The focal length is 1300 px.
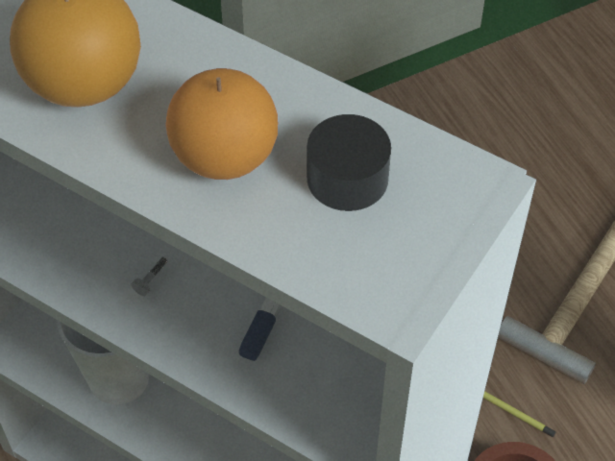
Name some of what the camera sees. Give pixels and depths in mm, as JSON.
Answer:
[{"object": "hammer", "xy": [565, 319], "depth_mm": 1461}, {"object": "cap", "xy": [348, 162], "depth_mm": 771}]

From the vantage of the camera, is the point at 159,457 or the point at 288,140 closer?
the point at 288,140

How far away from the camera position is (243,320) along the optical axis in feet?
3.238

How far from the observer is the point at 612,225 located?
5.056ft

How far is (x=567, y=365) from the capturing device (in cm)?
143.1

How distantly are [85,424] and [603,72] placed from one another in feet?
2.894

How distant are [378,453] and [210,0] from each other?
2.186 meters

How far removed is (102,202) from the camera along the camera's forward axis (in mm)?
806

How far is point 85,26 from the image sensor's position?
780mm

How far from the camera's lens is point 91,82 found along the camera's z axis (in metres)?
0.791

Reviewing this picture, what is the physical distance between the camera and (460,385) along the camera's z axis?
0.916m

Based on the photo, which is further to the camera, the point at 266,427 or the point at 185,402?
the point at 185,402

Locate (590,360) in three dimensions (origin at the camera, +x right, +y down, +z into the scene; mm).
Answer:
(312, 144, 1435)

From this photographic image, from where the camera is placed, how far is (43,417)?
1.400 m

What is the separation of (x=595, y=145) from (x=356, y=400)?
2.604 ft

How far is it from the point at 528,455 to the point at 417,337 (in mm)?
648

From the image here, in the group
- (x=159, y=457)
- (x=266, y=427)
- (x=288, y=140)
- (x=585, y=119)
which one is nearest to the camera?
(x=288, y=140)

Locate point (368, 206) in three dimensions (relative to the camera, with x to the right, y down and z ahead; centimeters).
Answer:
(3.7, -1.4, 79.1)
